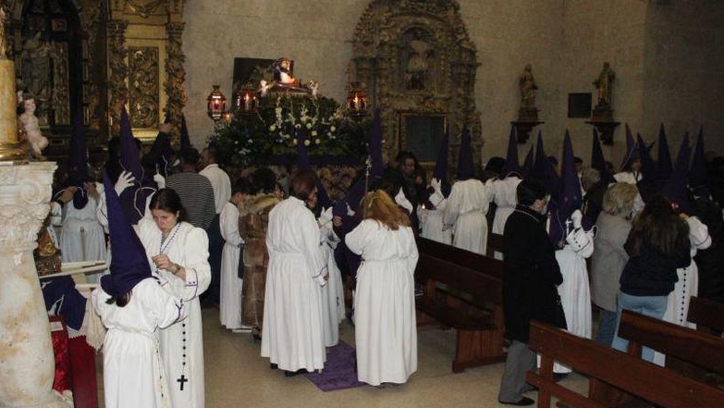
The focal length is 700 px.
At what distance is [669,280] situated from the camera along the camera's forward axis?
5.82 meters

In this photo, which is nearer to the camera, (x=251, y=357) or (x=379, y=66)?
(x=251, y=357)

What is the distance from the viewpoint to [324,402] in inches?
239

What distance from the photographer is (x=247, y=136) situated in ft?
34.6

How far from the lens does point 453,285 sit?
25.1 ft

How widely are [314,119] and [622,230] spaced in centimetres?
565

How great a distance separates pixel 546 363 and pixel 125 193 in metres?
4.53

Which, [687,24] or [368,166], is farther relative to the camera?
[687,24]

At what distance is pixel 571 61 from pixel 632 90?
206 centimetres

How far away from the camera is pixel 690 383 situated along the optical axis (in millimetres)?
4232

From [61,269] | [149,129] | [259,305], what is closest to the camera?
[61,269]

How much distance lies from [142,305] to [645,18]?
1433cm

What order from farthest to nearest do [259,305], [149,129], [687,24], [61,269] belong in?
[687,24] > [149,129] > [259,305] > [61,269]

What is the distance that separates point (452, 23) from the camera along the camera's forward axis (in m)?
15.8

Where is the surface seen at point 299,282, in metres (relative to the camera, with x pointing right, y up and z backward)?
(-0.59, -0.74, -6.55)

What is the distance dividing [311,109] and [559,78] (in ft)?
29.5

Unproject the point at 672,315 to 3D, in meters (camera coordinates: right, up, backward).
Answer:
(2.96, -1.06, -6.67)

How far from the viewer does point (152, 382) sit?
429 cm

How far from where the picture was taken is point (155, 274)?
478 centimetres

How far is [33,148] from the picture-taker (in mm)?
6507

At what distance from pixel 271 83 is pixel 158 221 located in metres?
7.85

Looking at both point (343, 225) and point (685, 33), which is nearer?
point (343, 225)

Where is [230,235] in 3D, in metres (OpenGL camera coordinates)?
(-1.49, -0.36, -7.93)
